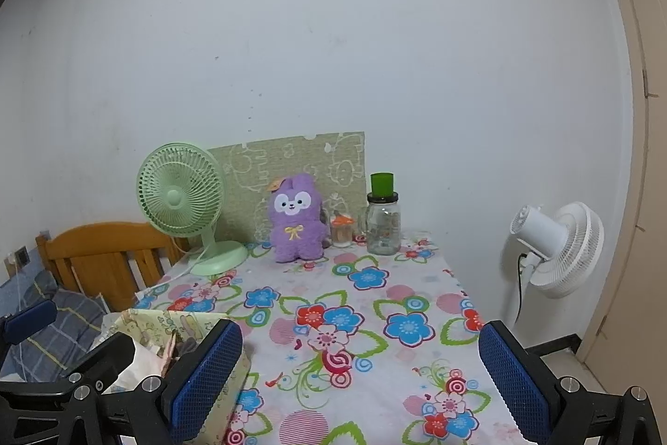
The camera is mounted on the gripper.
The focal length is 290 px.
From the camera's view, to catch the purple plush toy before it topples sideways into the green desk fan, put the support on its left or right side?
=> left
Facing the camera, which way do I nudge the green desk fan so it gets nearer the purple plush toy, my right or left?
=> left
